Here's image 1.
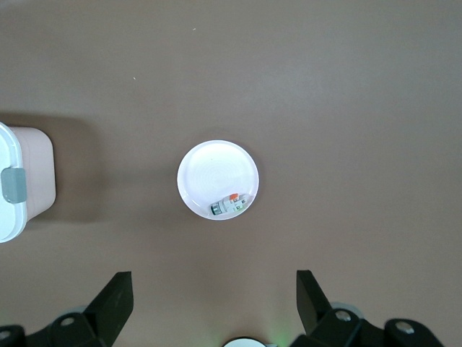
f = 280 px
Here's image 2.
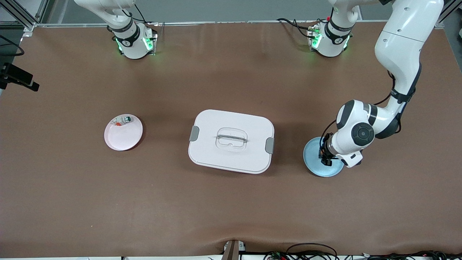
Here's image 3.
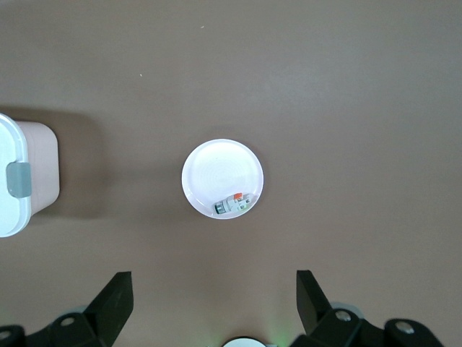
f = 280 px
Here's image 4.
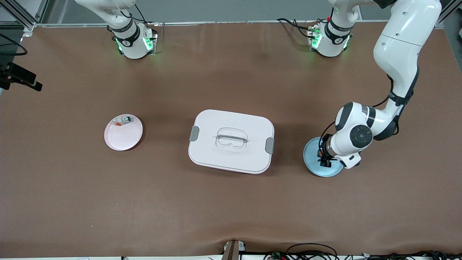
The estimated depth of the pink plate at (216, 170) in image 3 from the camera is 25.2 inches.
